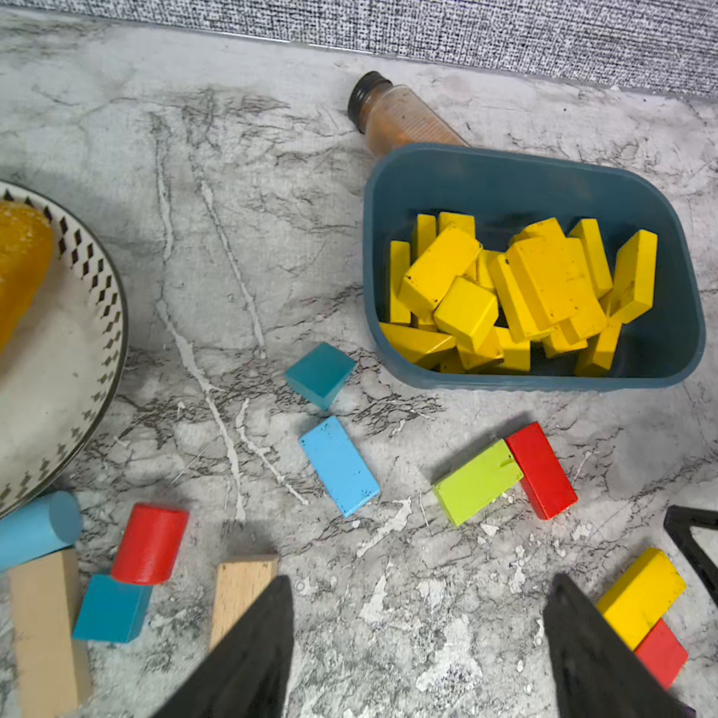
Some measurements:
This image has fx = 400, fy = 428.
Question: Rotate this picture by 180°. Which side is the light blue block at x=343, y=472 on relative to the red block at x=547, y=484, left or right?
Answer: Right.

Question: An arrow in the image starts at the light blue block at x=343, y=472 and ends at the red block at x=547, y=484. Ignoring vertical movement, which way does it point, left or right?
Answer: Right.

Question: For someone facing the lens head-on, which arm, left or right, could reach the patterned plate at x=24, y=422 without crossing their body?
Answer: Right.

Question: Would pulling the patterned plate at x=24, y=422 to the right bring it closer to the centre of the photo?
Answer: Yes.

